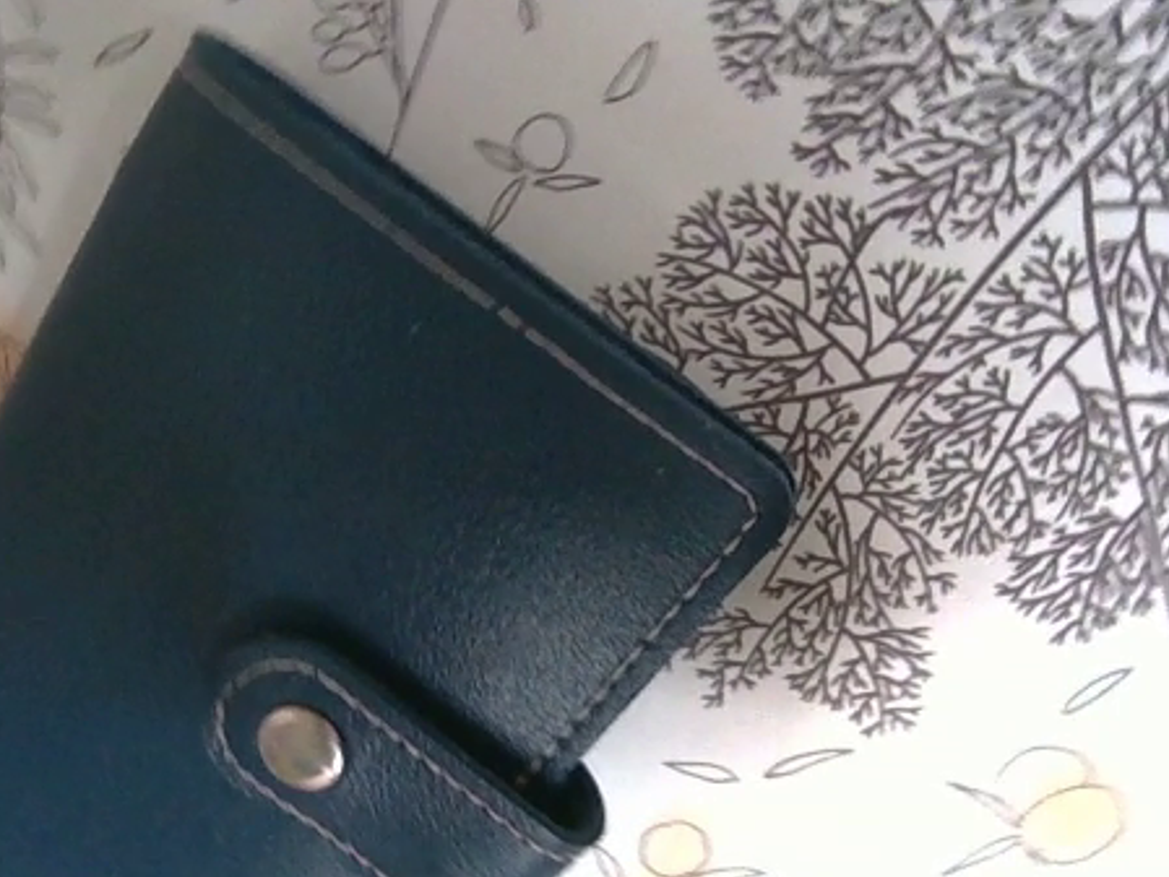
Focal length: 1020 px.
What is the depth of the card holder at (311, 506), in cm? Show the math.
True size ≈ 8.0 cm
Edges: (4, 404), (603, 810)
Apparent size = √((603 − 4)² + (810 − 404)²) = 724 px
Distance = focal length × true size / apparent size = 1020 × 8.0 / 724 = 11.3 cm
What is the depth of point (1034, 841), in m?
0.11
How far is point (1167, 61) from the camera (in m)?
0.09
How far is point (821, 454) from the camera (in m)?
0.11
